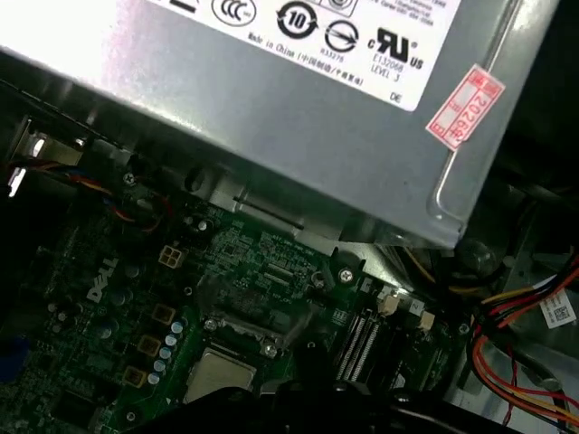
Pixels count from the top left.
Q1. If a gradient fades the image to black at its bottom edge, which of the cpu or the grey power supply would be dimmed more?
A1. the cpu

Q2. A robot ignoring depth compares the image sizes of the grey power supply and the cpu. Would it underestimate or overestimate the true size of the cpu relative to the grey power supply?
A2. underestimate

